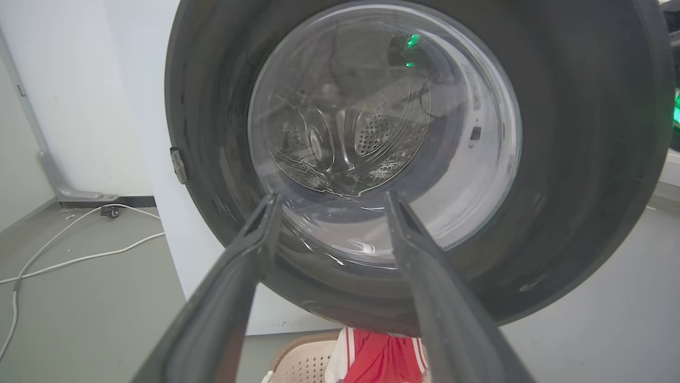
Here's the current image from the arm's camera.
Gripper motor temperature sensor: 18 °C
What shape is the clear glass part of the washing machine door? The clear glass part of the door is round.
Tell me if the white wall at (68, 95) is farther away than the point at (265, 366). yes
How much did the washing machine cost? I can't tell the washing machine's price from a photo.
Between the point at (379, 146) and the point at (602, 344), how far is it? 0.761 m
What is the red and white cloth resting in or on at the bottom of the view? A laundry basket
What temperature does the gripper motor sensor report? The gripper motor sensor reports 18 °C.
